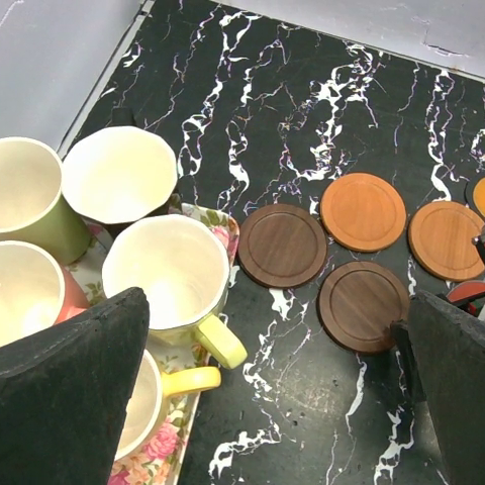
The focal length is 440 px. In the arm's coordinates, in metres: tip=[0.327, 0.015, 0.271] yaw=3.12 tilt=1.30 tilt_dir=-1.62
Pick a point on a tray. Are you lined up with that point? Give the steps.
Tray: pixel (167, 450)
Going straight down, the gripper lands at: (247, 386)
Offset right in the picture ≈ -0.063 m
Offset up in the picture ≈ -0.051 m
Picture right, in the arm's axes = (cos(yaw), sin(yaw)) = (cos(3.12), sin(3.12)) = (-1.000, 0.022)
Picture up, in the arm's axes = (-sin(yaw), cos(yaw)) = (-0.022, -1.000)
Move = offset right × picture right + offset up × picture up = -0.063 × (-1.000, 0.022) + (-0.051) × (-0.022, -1.000) = (0.064, 0.050) m
New position = tip + move = (0.327, 0.015) + (0.064, 0.050) = (0.391, 0.065) m
Distance to move = √(0.064² + 0.050²) = 0.081 m
Lined up (within 0.02 m)? 0.081 ≥ 0.02, so no
